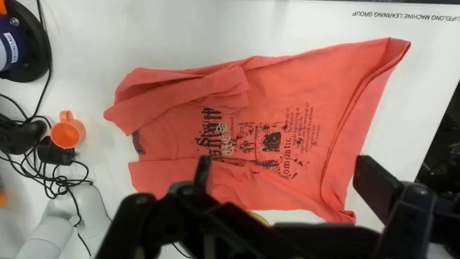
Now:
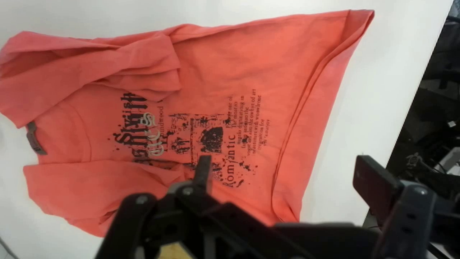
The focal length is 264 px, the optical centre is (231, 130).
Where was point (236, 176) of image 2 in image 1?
[291, 170]
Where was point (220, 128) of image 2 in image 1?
[279, 132]
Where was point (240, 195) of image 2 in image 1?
[294, 185]
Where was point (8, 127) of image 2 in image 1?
[120, 135]
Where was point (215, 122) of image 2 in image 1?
[275, 128]
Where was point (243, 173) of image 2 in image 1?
[297, 167]
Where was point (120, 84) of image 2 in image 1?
[204, 103]
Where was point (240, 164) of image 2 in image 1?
[295, 160]
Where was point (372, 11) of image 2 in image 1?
[409, 43]
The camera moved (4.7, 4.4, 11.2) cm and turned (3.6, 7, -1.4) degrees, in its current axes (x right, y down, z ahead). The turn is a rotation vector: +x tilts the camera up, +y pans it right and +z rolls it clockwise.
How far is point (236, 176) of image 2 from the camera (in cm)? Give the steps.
In image 1: (291, 170)
Lens distortion: small
Without the rotation = (291, 170) rotated by (-3.6, -7, 1.4) degrees = (257, 187)
Parallax in x = 257 - 236 = 21 px
Pixels from centre = 257 - 231 = 26 px
Depth = (focal length · move right - pixels from centre · move ahead) / parallax = (264 · 4.7 - 26 · 11.2) / 21 = (1240.8 - 291.2) / 21 = 949.6 / 21 = 45.2 cm
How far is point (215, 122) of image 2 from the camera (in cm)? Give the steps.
In image 1: (275, 128)
Lens distortion: small
Without the rotation = (275, 128) rotated by (-3.6, -7, 1.4) degrees = (242, 145)
Parallax in x = 242 - 215 = 27 px
Pixels from centre = 242 - 231 = 11 px
Depth = (focal length · move right - pixels from centre · move ahead) / parallax = (264 · 4.7 - 11 · 11.2) / 27 = (1240.8 - 123.2) / 27 = 1117.6 / 27 = 41.4 cm
